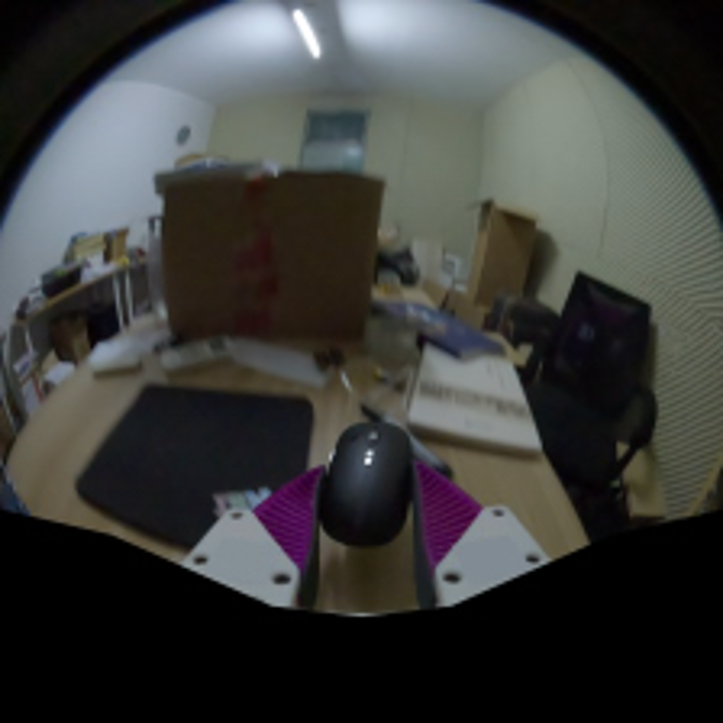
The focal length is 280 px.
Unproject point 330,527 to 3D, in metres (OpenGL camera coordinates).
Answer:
(-0.016, -0.084, -0.124)

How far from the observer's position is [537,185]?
63.48 inches

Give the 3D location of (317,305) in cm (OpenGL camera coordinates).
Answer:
(-7.8, 9.9, -49.2)

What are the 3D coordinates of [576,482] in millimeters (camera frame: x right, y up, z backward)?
(624, -355, -576)

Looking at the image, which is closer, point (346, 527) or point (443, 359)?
point (346, 527)

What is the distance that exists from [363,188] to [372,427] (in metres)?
0.405

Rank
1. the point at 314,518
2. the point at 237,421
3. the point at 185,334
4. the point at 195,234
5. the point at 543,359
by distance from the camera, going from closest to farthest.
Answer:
1. the point at 314,518
2. the point at 237,421
3. the point at 195,234
4. the point at 185,334
5. the point at 543,359

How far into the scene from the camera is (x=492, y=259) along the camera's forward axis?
1.743 meters

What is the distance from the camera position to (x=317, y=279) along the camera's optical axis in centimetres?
46.9

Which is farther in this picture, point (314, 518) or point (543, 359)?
point (543, 359)

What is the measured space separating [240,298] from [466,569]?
1.650ft

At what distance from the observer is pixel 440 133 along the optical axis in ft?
8.747

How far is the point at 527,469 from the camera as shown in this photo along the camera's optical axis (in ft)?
0.861

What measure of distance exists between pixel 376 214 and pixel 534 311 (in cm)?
135.3

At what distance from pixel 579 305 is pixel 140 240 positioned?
3.571m

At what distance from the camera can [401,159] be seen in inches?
113.44

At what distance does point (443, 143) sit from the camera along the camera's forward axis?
2728 millimetres

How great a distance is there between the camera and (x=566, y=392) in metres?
0.959

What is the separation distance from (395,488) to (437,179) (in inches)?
150.46

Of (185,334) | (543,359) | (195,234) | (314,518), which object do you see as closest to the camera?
(314,518)

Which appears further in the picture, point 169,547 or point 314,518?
point 169,547

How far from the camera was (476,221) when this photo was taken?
3.162m

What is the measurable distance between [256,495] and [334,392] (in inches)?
7.40
